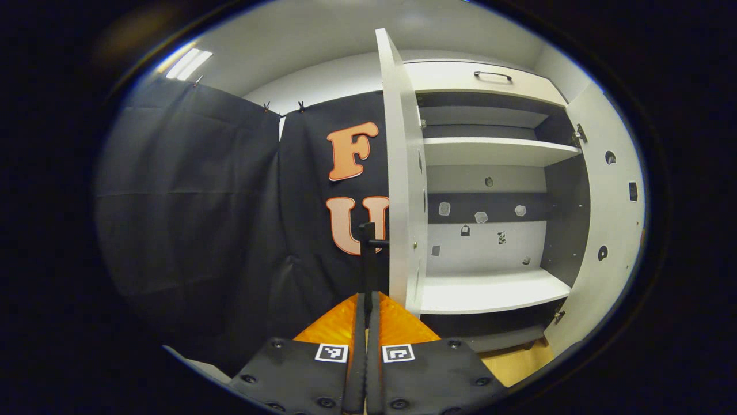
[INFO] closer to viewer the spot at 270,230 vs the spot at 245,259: the spot at 245,259
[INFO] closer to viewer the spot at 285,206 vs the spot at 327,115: the spot at 327,115
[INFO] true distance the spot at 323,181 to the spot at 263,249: 0.405 m
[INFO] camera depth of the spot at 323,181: 0.680 m
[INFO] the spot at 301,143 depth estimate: 0.659 m
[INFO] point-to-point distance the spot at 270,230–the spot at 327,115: 0.577 m
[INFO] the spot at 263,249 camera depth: 0.655 m
